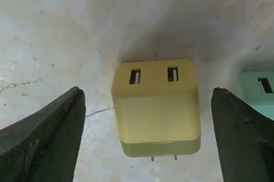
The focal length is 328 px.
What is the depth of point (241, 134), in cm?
9.8
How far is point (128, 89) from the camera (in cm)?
15.0
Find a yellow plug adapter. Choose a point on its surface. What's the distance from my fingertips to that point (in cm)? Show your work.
Where the fingertips would meet: pixel (150, 91), depth ≈ 14.9 cm
Yellow plug adapter: pixel (155, 106), depth ≈ 14.9 cm
Ahead = object depth - fingertip depth = 14.9 - 14.9 = 0.0 cm
Right of the fingertips ≈ 0.3 cm
Down from the fingertips ≈ 0.7 cm
Total distance = √(ahead² + right² + down²) = √(0.0² + 0.3² + 0.7²) = 0.8 cm
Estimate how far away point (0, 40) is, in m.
0.16
